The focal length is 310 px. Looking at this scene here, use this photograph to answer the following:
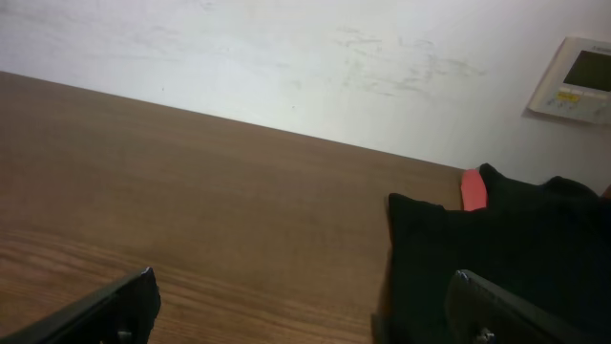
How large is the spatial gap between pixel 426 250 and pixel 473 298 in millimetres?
314

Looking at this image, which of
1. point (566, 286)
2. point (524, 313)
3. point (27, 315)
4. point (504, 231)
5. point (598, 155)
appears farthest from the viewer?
point (598, 155)

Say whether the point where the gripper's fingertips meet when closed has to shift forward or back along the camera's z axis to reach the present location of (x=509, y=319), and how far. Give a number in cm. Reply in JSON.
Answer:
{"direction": "back", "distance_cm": 2.7}

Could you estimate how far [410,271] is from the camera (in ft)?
1.092

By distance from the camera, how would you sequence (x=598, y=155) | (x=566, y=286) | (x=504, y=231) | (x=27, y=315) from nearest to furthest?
(x=27, y=315), (x=566, y=286), (x=504, y=231), (x=598, y=155)

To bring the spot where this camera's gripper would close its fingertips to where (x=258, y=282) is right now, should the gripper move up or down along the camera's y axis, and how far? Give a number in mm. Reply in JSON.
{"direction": "down", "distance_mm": 73}

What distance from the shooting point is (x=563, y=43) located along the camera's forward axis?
1.613 feet

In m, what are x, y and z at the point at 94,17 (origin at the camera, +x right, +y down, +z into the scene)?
(-0.387, -0.284, 0.569)

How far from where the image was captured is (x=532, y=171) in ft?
2.002

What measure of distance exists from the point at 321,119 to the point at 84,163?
398 mm

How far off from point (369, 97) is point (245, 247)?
14.92 inches

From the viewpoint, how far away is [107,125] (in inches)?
20.59

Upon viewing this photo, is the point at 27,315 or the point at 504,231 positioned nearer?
the point at 27,315

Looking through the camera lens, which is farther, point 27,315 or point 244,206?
point 244,206

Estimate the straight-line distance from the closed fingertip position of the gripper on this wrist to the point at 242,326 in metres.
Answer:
0.196

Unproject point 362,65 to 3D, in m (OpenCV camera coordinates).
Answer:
(0.107, -0.189, 0.556)

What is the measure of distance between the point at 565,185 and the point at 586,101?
0.494ft

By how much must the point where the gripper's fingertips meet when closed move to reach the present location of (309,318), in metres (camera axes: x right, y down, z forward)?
(0.007, 0.097, 0.181)

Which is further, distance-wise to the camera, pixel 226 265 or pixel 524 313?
pixel 226 265

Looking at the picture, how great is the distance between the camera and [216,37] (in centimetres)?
56.2

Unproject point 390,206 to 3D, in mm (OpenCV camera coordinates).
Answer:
(127, 52, 447)

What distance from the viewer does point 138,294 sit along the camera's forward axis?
8.4 cm

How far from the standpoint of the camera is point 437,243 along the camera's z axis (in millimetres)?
388

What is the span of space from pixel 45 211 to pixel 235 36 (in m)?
0.397

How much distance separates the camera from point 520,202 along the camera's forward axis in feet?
1.642

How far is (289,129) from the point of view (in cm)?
63.0

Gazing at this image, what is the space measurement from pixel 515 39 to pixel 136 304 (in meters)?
0.628
